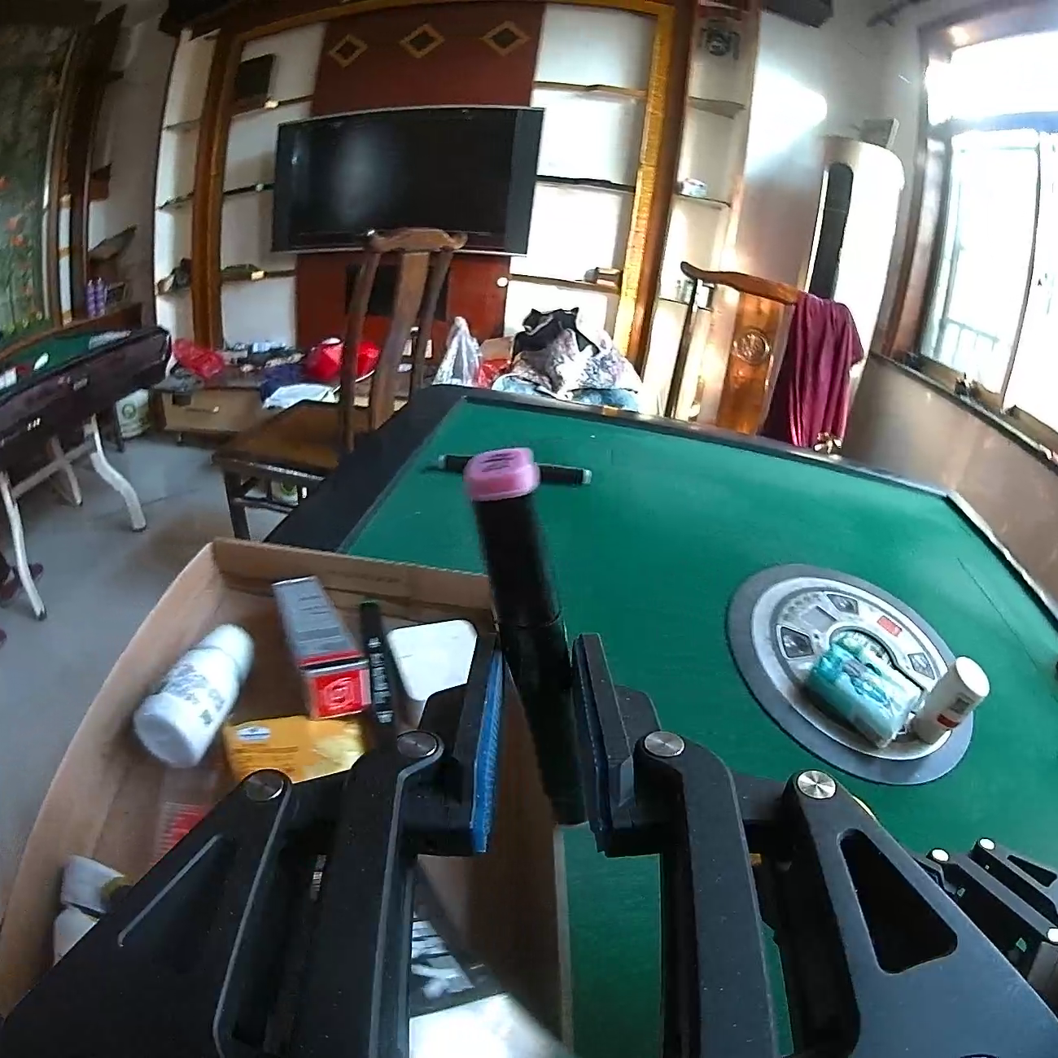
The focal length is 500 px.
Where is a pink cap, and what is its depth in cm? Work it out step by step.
Position in the image: (504, 475)
Opposite edges: (464, 479), (538, 469)
Apparent size = sqrt((538 - 464)**2 + (479 - 469)**2) = 75 px
Actual size ~ 1.4 cm
Distance from the camera = focal length * actual size / apparent size = 500 * 1.4 / 75 = 9.3 cm
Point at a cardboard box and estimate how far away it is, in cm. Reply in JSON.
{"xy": [346, 570], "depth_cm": 27.9}
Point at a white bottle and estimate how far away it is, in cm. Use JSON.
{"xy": [191, 701], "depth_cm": 16.6}
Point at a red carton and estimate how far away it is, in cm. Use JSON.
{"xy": [321, 652], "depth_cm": 20.1}
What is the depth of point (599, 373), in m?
1.848
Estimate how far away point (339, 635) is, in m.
0.216
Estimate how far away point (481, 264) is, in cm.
198.5
